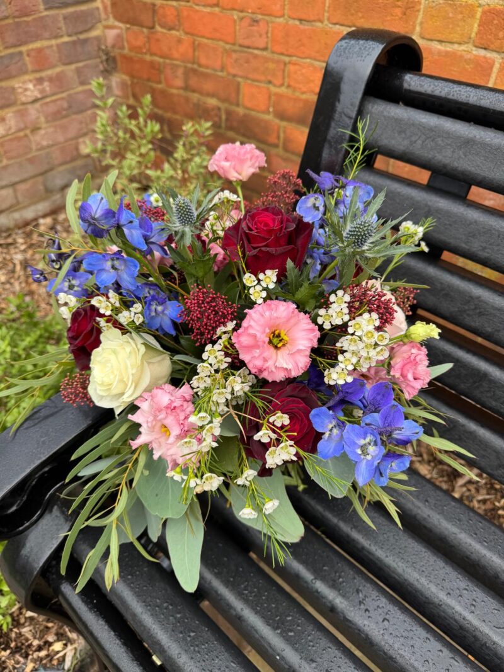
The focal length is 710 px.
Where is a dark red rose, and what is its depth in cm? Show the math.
Location: (288, 406)
Edge pixels: (254, 457), (307, 387)
Apparent span = sqrt((307 - 254)^2 + (457 - 387)^2) = 88 px
Actual span ≈ 8.4 cm
Depth = focal length * actual span / apparent span = 710 * 8.4 / 88 = 67.8 cm
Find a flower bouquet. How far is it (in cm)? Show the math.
Location: (237, 354)
Edge pixels: (62, 562), (381, 203)
Apparent span = sqrt((381 - 62)^2 + (562 - 203)^2) = 480 px
Actual span ≈ 48.1 cm
Depth = focal length * actual span / apparent span = 710 * 48.1 / 480 = 71.1 cm
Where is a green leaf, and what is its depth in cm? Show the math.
Location: (186, 545)
Edge pixels: (185, 590), (191, 500)
Apparent span = sqrt((191 - 185)^2 + (590 - 500)^2) = 90 px
Actual span ≈ 9.6 cm
Depth = focal length * actual span / apparent span = 710 * 9.6 / 90 = 75.7 cm
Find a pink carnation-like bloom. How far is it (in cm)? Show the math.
Location: (164, 422)
Edge pixels: (166, 383), (169, 468)
Apparent span = sqrt((169 - 166)^2 + (468 - 383)^2) = 85 px
Actual span ≈ 8.2 cm
Depth = focal length * actual span / apparent span = 710 * 8.2 / 85 = 68.5 cm
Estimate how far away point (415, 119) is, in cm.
84.2
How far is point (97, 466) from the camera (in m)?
0.745
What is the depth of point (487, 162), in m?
0.793
